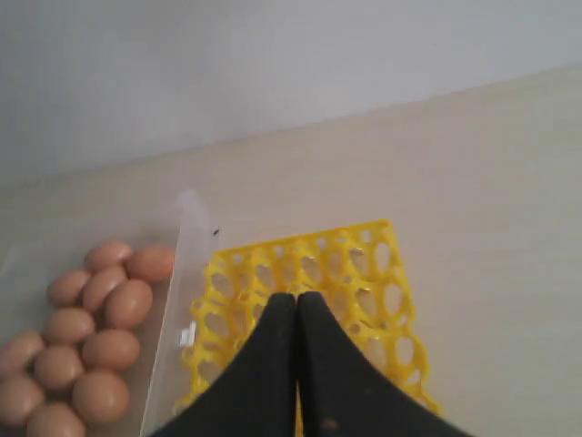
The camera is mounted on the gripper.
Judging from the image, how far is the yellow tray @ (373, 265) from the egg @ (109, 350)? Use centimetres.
Approx. 25.5 cm

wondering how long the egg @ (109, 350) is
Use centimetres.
Approx. 4.9 cm

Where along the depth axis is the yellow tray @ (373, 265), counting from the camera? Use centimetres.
Approx. 41.9 cm

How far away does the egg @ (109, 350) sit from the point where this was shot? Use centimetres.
Approx. 41.5 cm

